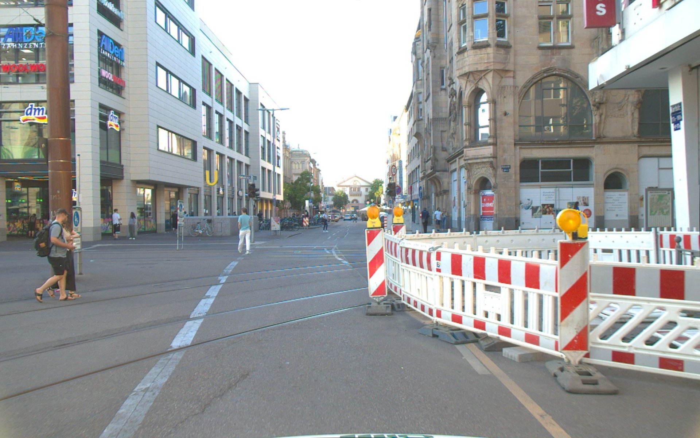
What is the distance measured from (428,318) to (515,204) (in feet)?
91.0

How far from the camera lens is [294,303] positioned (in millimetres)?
9834

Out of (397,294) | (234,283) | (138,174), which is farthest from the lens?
(138,174)

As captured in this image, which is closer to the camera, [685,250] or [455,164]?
[685,250]

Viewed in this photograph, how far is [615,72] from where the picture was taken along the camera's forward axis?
40.5ft

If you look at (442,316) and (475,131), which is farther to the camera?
(475,131)

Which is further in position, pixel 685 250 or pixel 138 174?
pixel 138 174

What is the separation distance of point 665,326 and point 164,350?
6.03 meters

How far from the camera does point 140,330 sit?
784 cm

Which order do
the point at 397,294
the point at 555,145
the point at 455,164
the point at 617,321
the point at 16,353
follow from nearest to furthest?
1. the point at 16,353
2. the point at 617,321
3. the point at 397,294
4. the point at 555,145
5. the point at 455,164

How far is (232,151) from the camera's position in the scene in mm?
71965

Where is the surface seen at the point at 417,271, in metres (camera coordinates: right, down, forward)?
(0.93, 0.82, 8.95)

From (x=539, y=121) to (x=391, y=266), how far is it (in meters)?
27.0

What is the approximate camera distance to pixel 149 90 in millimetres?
40949

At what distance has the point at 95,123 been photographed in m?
35.5

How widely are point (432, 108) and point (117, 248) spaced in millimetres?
27690

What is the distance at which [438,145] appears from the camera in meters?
46.3

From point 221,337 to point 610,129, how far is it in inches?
1293

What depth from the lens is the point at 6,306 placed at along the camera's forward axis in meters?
10.2

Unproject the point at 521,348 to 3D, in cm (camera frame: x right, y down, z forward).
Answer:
(174, 132, 619)

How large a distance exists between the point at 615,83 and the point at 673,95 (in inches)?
66.1

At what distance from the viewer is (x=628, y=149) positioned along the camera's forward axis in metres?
34.7

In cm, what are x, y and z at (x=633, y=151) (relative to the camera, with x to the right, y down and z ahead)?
(1637, -358, 3471)
